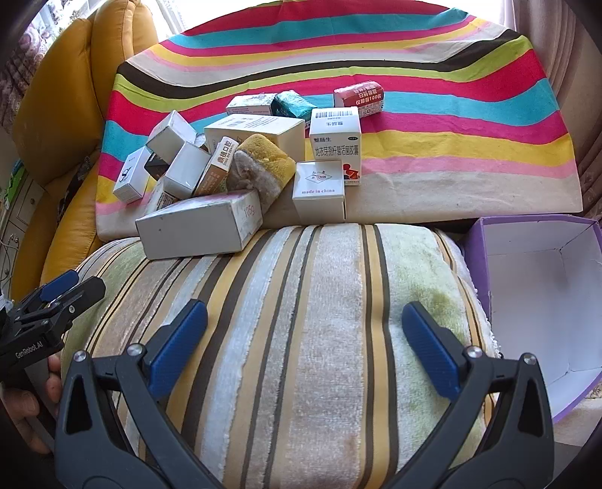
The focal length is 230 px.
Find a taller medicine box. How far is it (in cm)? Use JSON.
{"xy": [336, 147], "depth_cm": 17.6}
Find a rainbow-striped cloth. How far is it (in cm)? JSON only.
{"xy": [452, 113], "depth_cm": 25.3}
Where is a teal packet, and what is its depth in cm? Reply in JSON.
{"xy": [294, 105], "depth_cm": 25.5}
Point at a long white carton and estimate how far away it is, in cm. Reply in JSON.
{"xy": [199, 230], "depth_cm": 14.3}
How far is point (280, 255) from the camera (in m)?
0.133
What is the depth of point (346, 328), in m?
0.087
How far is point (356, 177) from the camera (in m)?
0.206
